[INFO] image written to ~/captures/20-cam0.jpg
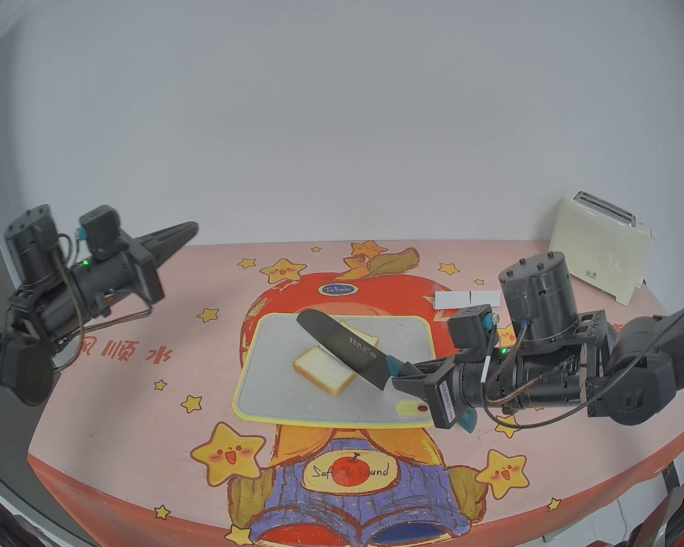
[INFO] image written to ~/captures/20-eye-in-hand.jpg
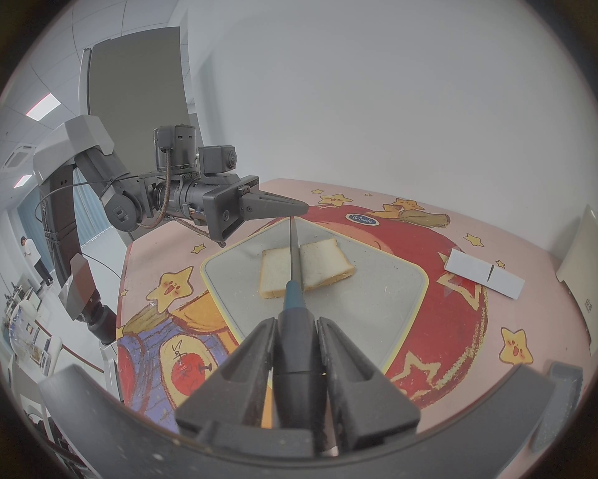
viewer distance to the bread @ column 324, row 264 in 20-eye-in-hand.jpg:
187 mm.
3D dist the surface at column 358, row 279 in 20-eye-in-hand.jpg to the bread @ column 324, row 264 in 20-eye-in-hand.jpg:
43 mm.
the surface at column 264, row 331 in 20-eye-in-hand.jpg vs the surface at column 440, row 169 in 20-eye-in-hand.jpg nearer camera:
The surface at column 264, row 331 in 20-eye-in-hand.jpg.
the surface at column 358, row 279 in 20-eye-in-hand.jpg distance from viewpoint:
172 mm.
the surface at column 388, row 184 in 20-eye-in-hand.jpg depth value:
372 mm.
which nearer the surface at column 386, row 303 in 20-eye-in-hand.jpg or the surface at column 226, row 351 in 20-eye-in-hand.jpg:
The surface at column 226, row 351 in 20-eye-in-hand.jpg.
